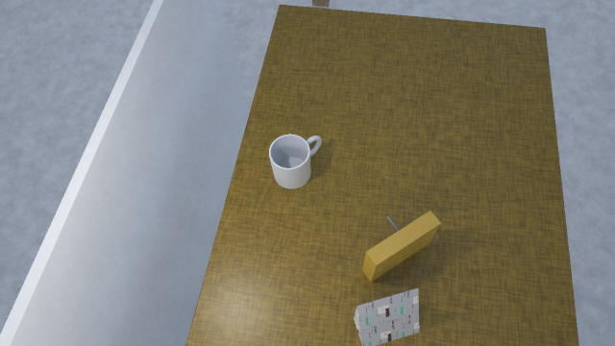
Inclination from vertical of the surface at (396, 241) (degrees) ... 90
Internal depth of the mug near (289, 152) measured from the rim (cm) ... 8.3
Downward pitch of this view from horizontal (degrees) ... 62
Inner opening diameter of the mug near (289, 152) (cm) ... 7.4
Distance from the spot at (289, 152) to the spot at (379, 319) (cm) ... 38.7
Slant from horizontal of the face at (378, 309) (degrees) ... 63
